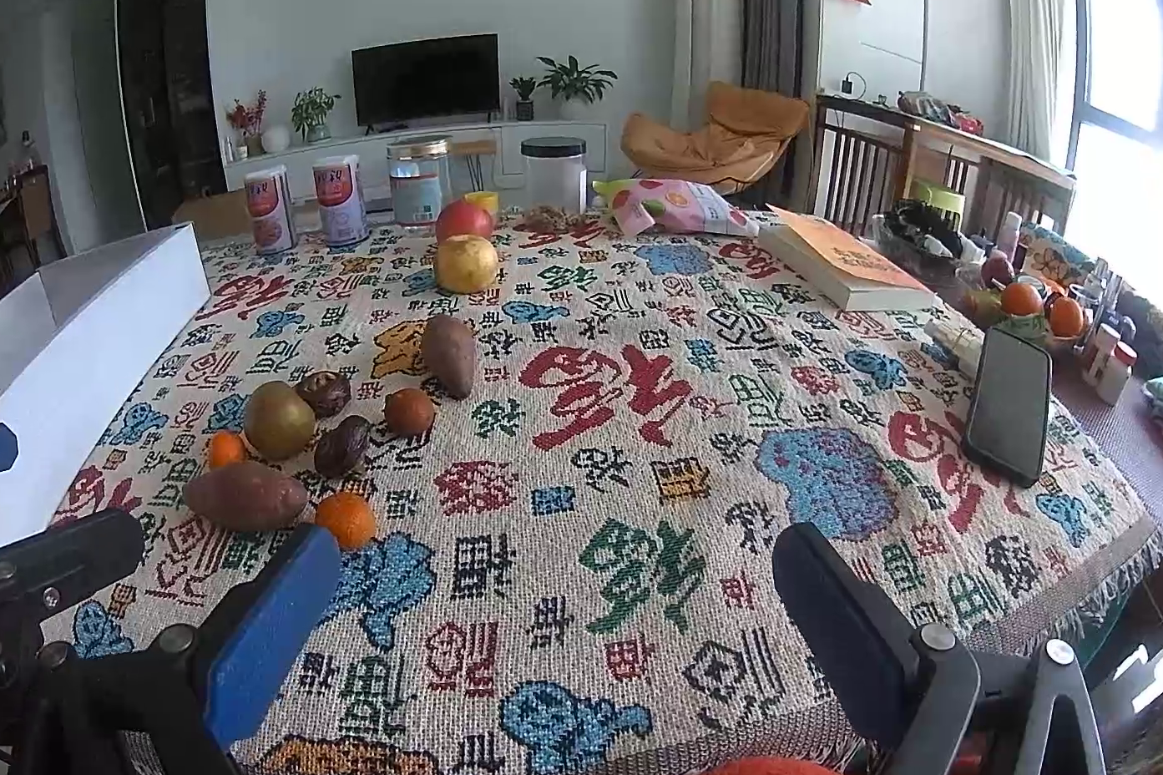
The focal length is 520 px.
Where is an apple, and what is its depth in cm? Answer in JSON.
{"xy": [459, 216], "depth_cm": 56.4}
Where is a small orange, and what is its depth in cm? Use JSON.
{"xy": [343, 510], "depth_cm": 24.4}
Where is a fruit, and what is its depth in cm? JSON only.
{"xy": [278, 420], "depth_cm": 28.8}
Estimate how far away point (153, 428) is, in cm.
32.8
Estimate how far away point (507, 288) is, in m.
0.514
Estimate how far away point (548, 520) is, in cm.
27.0
